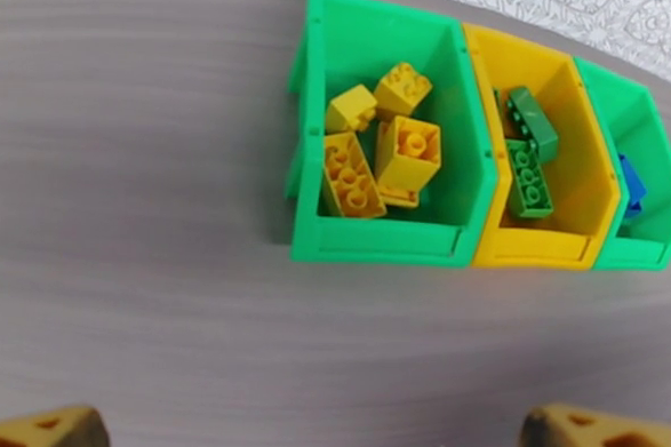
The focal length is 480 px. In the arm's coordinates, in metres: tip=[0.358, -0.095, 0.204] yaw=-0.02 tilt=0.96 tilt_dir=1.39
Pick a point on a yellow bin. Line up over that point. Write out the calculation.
Yellow bin: at (562, 240)
Going straight down, the gripper lands at: (229, 434)
Error right in the picture ≈ 0.227 m
Error up in the picture ≈ 0.124 m
Picture right, in the arm's axes = (cos(yaw), sin(yaw)) = (cos(-0.02), sin(-0.02)) = (1.000, -0.020)
Picture up, in the arm's axes = (-sin(yaw), cos(yaw)) = (0.020, 1.000)
Move = error right * picture right + error up * picture up = 0.227 * (1.000, -0.020) + 0.124 * (0.020, 1.000) = (0.229, 0.119) m
Target = tip + move = (0.358, -0.095) + (0.229, 0.119) = (0.587, 0.024) m
Length of the move = sqrt(0.229^2 + 0.119^2) = 0.258 m
Lined up already (within 0.02 m)? 0.258 >= 0.02, so no
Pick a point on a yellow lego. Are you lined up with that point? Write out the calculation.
Yellow lego: at (407, 156)
Going straight down, the gripper lands at: (229, 434)
Error right in the picture ≈ 0.100 m
Error up in the picture ≈ 0.172 m
Picture right, in the arm's axes = (cos(yaw), sin(yaw)) = (cos(-0.02), sin(-0.02)) = (1.000, -0.020)
Picture up, in the arm's axes = (-sin(yaw), cos(yaw)) = (0.020, 1.000)
Move = error right * picture right + error up * picture up = 0.100 * (1.000, -0.020) + 0.172 * (0.020, 1.000) = (0.103, 0.170) m
Target = tip + move = (0.358, -0.095) + (0.103, 0.170) = (0.461, 0.075) m
Length of the move = sqrt(0.103^2 + 0.170^2) = 0.199 m
Lined up (within 0.02 m)? 0.199 >= 0.02, so no
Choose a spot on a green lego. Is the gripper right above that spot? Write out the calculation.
Green lego: at (528, 118)
Going straight down, the gripper lands at: (229, 434)
Error right in the picture ≈ 0.225 m
Error up in the picture ≈ 0.236 m
Picture right, in the arm's axes = (cos(yaw), sin(yaw)) = (cos(-0.02), sin(-0.02)) = (1.000, -0.020)
Picture up, in the arm's axes = (-sin(yaw), cos(yaw)) = (0.020, 1.000)
Move = error right * picture right + error up * picture up = 0.225 * (1.000, -0.020) + 0.236 * (0.020, 1.000) = (0.230, 0.231) m
Target = tip + move = (0.358, -0.095) + (0.230, 0.231) = (0.588, 0.136) m
Length of the move = sqrt(0.230^2 + 0.231^2) = 0.326 m
Lined up (within 0.02 m)? 0.326 >= 0.02, so no
